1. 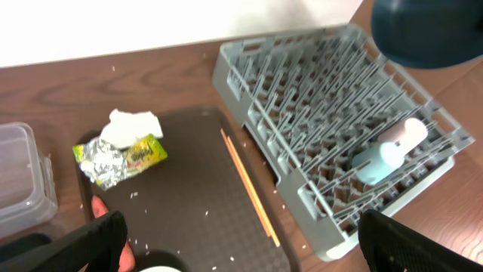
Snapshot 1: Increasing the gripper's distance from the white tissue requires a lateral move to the right.
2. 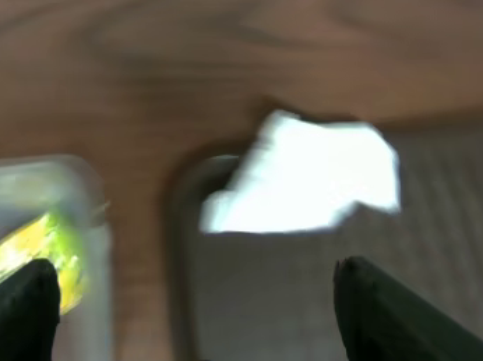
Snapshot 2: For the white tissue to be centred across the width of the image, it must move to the left.
